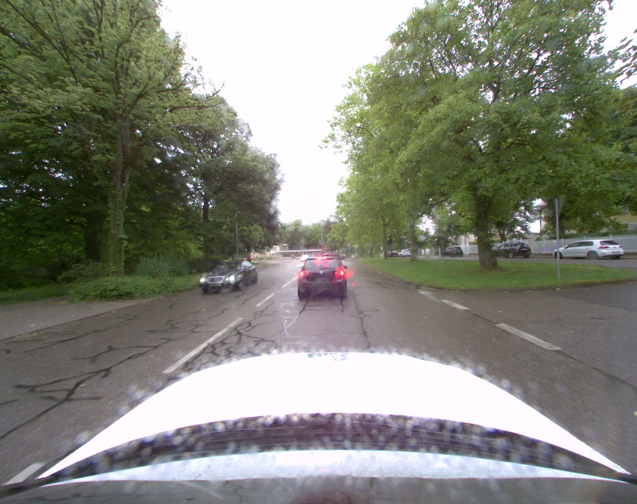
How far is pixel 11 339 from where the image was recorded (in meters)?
5.71

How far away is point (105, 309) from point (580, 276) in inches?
657

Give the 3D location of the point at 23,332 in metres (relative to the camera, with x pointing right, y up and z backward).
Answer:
(-6.74, -1.82, -6.17)

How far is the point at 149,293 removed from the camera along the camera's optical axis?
11.3 m

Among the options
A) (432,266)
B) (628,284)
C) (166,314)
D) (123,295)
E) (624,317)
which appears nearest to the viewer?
(624,317)

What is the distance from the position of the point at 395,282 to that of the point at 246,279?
7.72 meters

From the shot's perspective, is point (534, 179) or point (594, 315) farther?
point (534, 179)

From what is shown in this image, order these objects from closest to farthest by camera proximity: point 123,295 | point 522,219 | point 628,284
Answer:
point 628,284 → point 123,295 → point 522,219

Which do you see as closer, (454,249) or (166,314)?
(166,314)

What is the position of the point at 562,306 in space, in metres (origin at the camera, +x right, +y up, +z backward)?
(6.05, -1.33, -6.38)

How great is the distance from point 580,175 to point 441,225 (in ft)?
134

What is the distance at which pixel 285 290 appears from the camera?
11.4m

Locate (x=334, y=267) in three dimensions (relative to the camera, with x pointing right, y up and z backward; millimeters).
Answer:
(537, -522, -8846)

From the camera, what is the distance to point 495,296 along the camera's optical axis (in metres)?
8.32

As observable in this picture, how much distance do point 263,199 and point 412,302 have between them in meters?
12.4

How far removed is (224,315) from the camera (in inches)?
268

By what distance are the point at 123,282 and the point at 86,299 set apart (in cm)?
148

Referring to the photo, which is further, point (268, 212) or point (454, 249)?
point (454, 249)

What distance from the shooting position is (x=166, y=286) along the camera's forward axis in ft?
39.1

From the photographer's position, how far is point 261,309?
24.6 feet

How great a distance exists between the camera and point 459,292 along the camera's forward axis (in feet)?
31.2

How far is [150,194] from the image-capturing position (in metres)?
15.4

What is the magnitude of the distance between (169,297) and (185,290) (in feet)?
5.97
